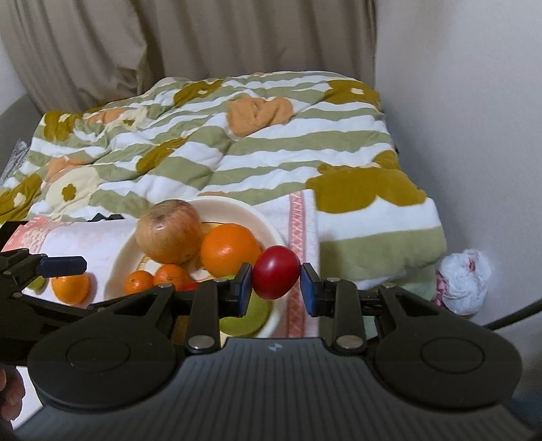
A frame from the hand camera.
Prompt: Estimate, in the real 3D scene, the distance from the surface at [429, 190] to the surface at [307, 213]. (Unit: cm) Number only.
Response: 63.3

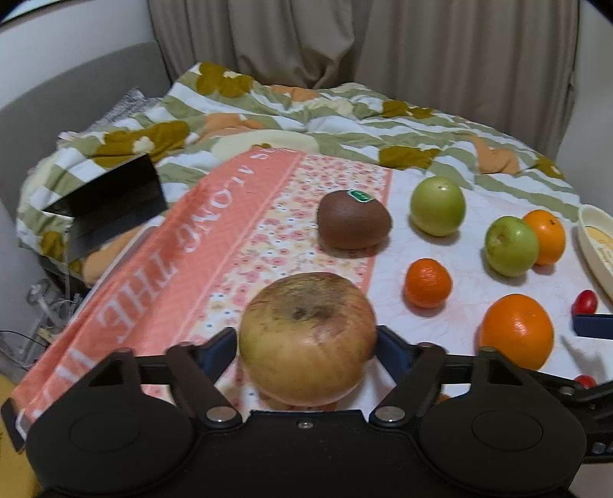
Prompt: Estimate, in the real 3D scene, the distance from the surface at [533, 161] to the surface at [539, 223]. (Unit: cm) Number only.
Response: 90.8

